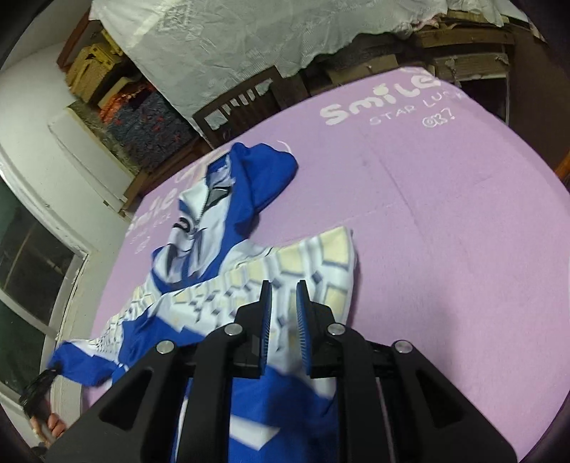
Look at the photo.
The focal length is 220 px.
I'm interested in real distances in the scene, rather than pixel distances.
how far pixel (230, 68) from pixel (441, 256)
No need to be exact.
Approximately 38 in
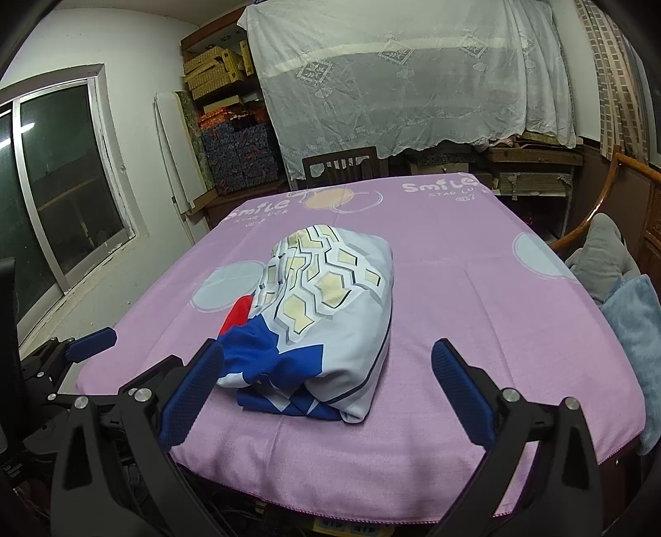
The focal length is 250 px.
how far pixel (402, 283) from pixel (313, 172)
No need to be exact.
Approximately 43 in
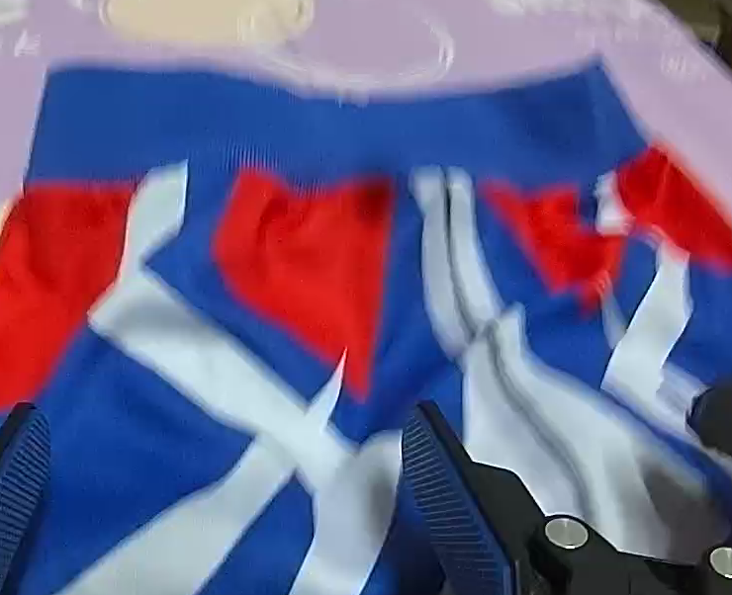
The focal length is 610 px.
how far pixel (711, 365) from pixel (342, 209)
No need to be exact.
Approximately 6 in
